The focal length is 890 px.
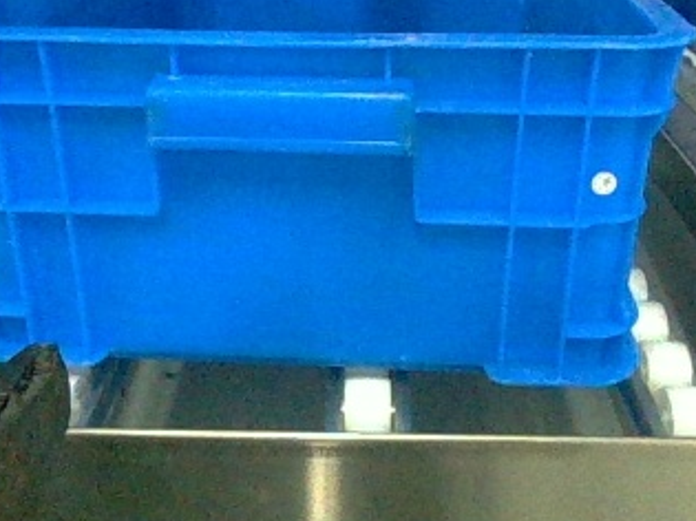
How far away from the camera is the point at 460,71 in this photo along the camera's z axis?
0.33m

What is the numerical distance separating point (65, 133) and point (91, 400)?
0.13 metres

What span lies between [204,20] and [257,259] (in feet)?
1.36

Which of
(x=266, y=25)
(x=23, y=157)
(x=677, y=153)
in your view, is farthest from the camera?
(x=266, y=25)

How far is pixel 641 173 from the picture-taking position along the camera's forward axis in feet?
1.18

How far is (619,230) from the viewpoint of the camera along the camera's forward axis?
372 mm

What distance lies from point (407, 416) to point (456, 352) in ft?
0.12

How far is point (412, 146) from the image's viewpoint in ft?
1.11

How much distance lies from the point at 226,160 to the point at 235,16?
42.1 cm

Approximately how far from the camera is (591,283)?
38.4 cm

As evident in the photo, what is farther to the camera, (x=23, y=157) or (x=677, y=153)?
(x=677, y=153)

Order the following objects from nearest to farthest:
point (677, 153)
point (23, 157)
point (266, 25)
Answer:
point (23, 157)
point (677, 153)
point (266, 25)

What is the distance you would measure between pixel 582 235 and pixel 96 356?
224 millimetres

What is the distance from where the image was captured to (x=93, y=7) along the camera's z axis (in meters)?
0.54

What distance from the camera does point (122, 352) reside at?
415 mm

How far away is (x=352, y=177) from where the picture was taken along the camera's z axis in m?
0.36

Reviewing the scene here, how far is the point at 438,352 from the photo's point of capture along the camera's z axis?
15.98 inches

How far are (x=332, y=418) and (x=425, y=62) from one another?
0.557 feet

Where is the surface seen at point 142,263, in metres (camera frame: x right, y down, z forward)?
(-0.090, 0.001, 0.389)

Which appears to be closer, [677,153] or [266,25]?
[677,153]

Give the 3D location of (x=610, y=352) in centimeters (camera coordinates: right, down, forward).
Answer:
(11.6, 4.0, 40.2)

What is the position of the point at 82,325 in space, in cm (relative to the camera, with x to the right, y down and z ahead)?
(-12.0, 2.9, 40.2)
